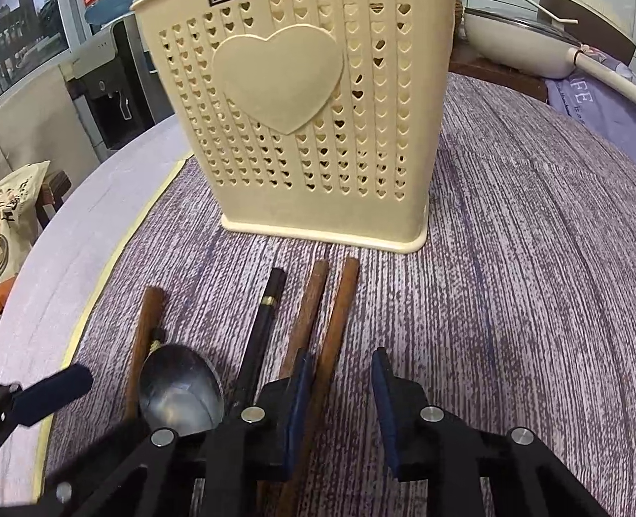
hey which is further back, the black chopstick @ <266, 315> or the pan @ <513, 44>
The pan, I'd say.

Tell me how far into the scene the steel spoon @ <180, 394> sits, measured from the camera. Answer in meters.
I'd say 0.109 m.

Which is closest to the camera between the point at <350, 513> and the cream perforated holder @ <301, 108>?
The point at <350, 513> is closer to the camera.

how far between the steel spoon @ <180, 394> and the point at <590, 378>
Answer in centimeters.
~19.3 cm

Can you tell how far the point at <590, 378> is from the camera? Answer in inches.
The camera is 3.7 in from the point at <590, 378>.

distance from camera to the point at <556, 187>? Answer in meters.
Roughly 0.188 m from the viewpoint.

